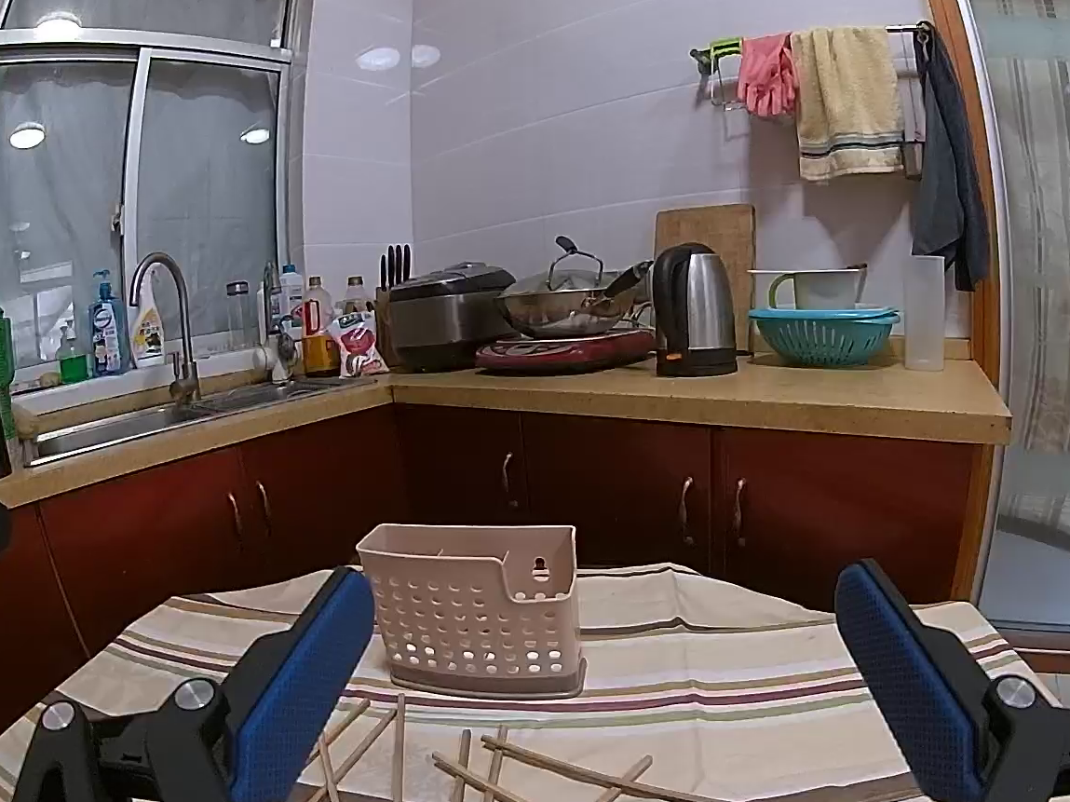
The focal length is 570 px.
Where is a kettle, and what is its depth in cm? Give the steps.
Pixel: (690, 298)
Opposite edges: (653, 311), (732, 307)
Apparent span = √((732 − 653)² + (311 − 307)²) = 79 px
True span ≈ 14.1 cm
Depth = focal length × true span / apparent span = 570 × 14.1 / 79 = 101.7 cm
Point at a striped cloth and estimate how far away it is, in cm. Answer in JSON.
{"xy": [741, 689], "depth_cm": 45.5}
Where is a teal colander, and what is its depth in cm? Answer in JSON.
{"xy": [804, 336], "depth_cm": 99.6}
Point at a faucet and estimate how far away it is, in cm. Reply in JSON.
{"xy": [188, 383], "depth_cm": 111.8}
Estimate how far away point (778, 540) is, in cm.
78.8
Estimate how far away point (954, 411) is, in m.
0.61
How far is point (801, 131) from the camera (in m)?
1.09
